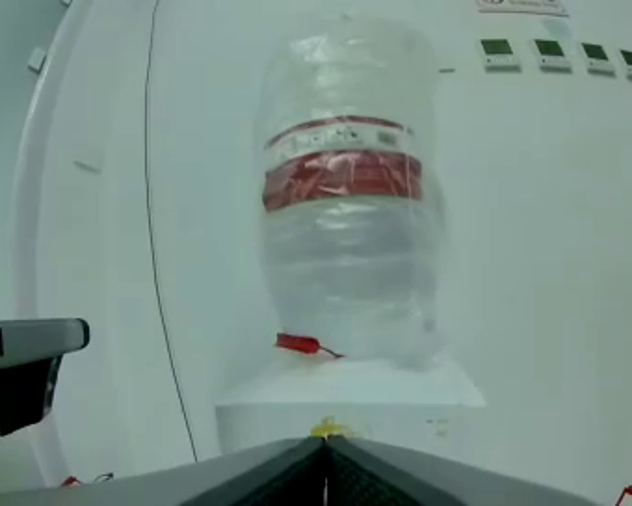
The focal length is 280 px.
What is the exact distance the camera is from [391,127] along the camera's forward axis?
0.336 m

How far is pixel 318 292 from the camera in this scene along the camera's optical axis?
0.323 metres

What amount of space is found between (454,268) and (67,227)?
3.389 ft

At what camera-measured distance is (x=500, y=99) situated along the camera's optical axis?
524mm

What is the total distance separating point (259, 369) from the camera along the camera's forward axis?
584mm

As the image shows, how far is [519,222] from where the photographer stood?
0.486 metres

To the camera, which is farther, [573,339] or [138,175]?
[138,175]

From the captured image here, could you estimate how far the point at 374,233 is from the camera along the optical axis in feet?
1.026

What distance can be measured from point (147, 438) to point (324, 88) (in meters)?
0.961

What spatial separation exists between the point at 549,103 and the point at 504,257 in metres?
0.379

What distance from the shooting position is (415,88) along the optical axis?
0.359m

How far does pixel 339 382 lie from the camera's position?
300 millimetres

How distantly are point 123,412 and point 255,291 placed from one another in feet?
2.042

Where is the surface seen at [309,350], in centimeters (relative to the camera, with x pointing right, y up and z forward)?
(-0.9, -12.2, 33.7)

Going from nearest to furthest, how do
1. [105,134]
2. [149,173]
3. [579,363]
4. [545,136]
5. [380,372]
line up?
[380,372]
[579,363]
[545,136]
[149,173]
[105,134]

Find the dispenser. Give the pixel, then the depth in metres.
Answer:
(354, 413), 0.246 metres

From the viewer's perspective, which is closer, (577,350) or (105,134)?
(577,350)

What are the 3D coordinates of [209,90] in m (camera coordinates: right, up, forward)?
(-0.300, 0.467, 0.737)
